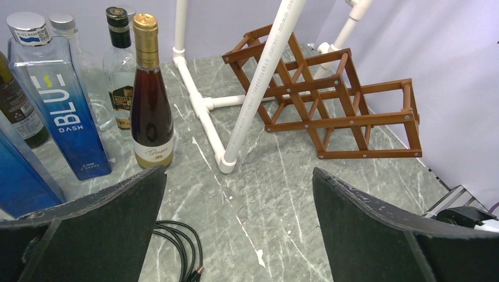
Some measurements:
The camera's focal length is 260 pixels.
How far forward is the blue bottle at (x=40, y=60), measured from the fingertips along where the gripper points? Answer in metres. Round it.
0.17 m
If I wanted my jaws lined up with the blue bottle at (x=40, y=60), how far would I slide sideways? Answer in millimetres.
233 mm left
